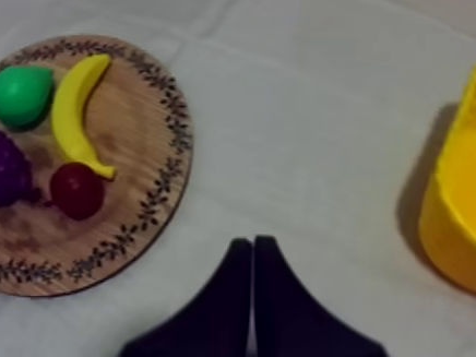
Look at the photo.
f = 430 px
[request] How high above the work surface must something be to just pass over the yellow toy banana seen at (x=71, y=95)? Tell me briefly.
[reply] Its top is 1.3 inches up.
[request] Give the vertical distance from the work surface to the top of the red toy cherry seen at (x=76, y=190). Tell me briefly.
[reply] It reaches 1.7 inches.
